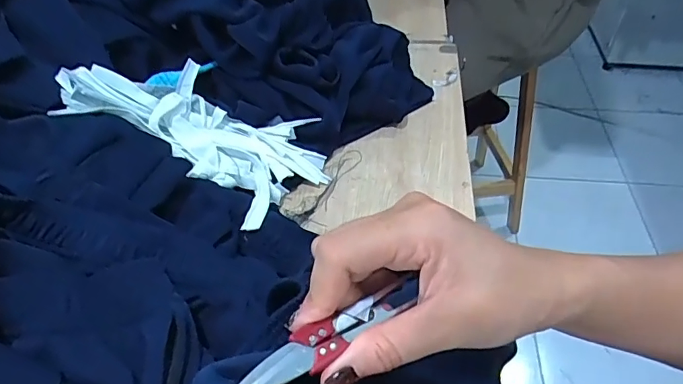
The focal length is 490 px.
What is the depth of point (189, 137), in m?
0.485
